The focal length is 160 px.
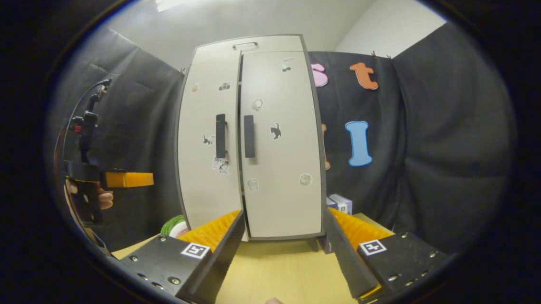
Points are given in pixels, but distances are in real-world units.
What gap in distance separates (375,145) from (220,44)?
111.6 centimetres

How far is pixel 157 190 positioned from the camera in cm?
78.7

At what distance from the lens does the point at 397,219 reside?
2.621ft

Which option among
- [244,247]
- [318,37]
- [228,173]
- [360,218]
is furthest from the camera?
[318,37]

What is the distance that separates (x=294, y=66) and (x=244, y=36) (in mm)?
365

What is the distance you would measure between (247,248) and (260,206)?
294mm

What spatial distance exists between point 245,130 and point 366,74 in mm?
1048

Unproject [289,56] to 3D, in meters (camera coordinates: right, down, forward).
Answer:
(0.068, -0.426, 0.493)

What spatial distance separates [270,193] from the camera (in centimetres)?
45.9

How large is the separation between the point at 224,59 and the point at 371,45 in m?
1.658

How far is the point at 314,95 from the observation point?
483mm

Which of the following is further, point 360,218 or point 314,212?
point 360,218

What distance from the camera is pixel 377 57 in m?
0.804

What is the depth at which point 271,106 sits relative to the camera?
474 mm

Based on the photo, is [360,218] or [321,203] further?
[360,218]

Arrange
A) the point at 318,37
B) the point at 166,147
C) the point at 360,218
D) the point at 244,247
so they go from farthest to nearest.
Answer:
the point at 318,37 > the point at 166,147 > the point at 360,218 > the point at 244,247

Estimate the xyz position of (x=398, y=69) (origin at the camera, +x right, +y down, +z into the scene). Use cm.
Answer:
(102.3, -76.0, 73.1)

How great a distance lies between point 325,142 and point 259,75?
59.0cm

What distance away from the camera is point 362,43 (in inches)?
44.28

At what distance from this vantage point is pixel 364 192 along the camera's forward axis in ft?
2.739

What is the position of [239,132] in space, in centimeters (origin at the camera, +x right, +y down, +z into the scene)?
(-9.5, -6.7, 46.1)

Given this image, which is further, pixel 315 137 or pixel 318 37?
pixel 318 37

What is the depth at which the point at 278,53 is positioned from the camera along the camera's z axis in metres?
0.497
